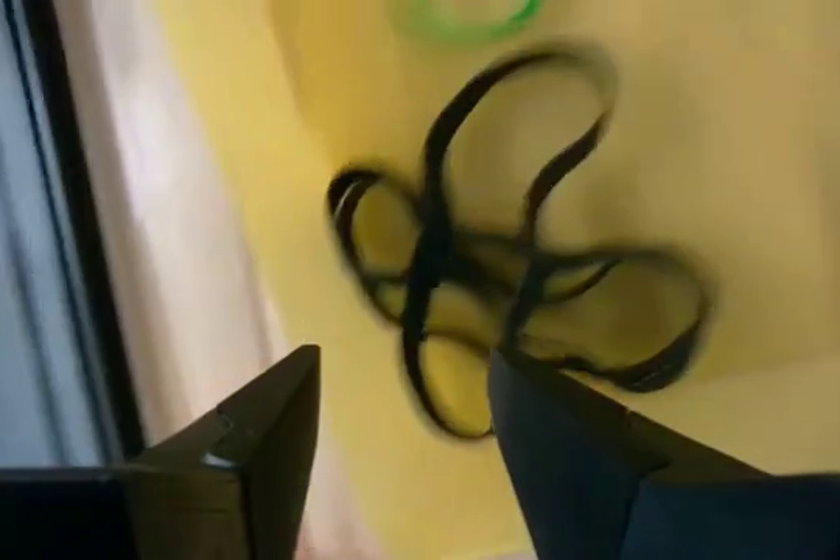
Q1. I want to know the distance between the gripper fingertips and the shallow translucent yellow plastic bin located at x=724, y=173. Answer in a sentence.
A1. The shallow translucent yellow plastic bin located at x=724, y=173 is located 0.145 metres from the end effector's fingertips.

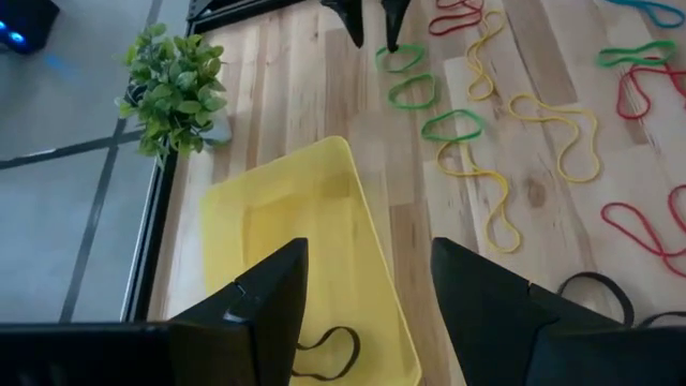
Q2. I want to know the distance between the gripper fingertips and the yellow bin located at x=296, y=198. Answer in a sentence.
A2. The yellow bin located at x=296, y=198 is located 0.338 metres from the end effector's fingertips.

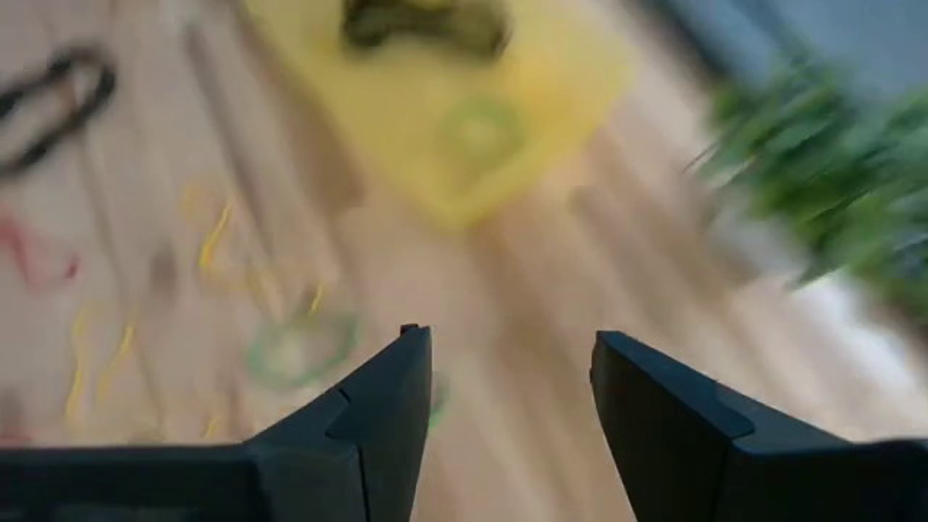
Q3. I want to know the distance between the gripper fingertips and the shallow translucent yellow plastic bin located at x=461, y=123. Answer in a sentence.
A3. The shallow translucent yellow plastic bin located at x=461, y=123 is located 0.306 metres from the end effector's fingertips.

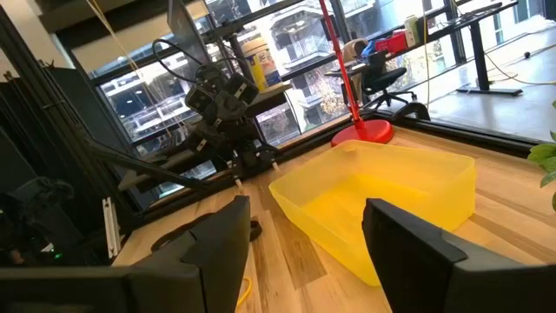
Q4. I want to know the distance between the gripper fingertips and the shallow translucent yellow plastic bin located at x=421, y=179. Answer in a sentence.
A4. The shallow translucent yellow plastic bin located at x=421, y=179 is located 0.356 metres from the end effector's fingertips.

